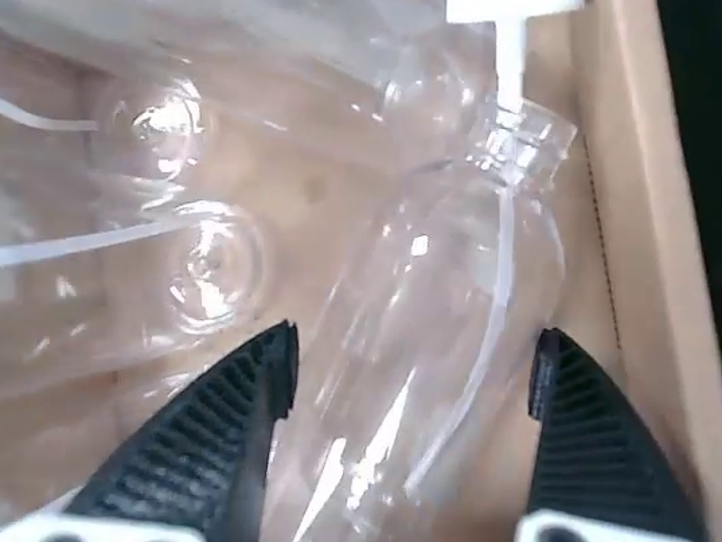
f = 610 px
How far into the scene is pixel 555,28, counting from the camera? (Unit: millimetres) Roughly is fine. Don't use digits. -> One hundred forty-seven millimetres
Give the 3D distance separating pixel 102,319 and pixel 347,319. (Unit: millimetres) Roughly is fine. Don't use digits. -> Seventy-five millimetres
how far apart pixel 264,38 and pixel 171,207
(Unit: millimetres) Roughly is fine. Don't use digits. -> Fifty-three millimetres
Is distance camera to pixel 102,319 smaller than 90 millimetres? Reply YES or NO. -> NO
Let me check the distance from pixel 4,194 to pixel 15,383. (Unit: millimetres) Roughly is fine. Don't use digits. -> Forty-nine millimetres
